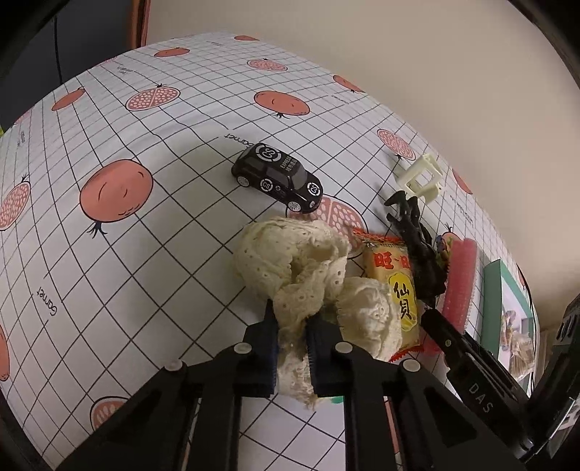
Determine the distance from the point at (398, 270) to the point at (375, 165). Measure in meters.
about 0.143 m
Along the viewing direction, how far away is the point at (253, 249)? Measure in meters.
about 0.117 m
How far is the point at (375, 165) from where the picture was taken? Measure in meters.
about 0.232 m
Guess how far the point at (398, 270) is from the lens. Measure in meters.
about 0.145 m
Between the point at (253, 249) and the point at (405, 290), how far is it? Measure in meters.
about 0.107 m
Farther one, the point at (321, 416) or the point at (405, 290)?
the point at (405, 290)
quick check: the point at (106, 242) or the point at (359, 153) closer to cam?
the point at (106, 242)
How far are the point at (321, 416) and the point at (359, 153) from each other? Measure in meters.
about 0.258 m
